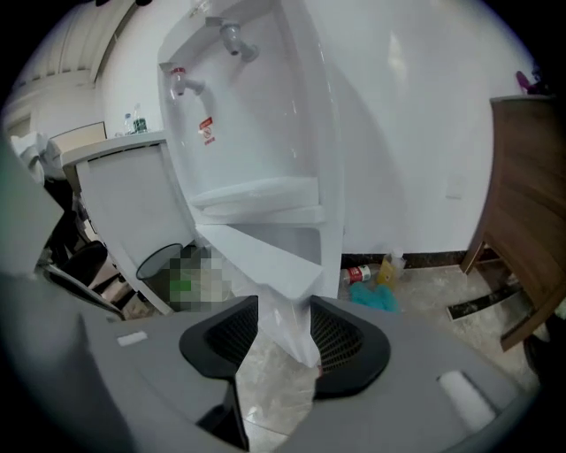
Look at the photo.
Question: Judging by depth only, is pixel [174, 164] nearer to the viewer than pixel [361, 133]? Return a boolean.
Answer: true

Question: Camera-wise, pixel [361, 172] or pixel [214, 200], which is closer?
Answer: pixel [214, 200]

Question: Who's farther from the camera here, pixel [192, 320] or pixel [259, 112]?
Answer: pixel [259, 112]

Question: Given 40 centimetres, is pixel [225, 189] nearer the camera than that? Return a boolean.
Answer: true

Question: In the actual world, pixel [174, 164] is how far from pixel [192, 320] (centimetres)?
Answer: roughly 27.8 centimetres

